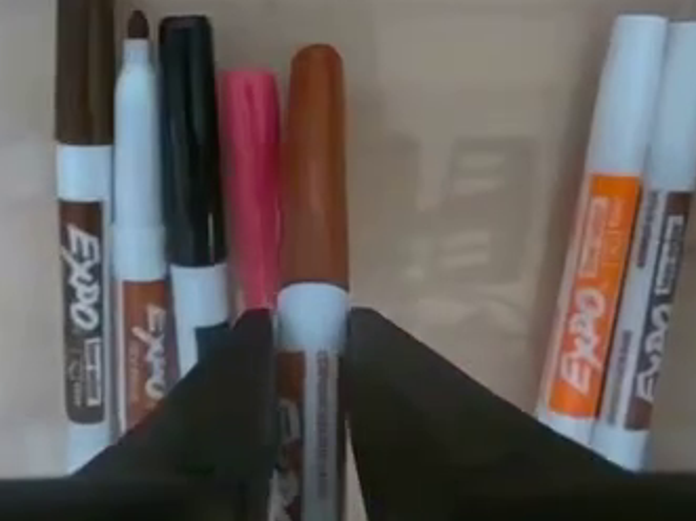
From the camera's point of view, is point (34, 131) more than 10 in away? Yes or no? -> No.
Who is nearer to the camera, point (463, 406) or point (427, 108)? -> Point (463, 406).
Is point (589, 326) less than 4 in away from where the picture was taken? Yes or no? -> No.
